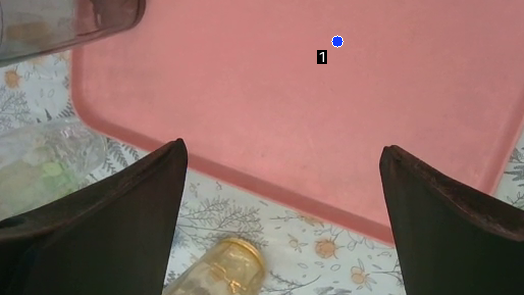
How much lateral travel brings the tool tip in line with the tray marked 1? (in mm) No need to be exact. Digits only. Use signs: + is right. +38
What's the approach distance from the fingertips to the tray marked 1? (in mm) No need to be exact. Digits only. 146
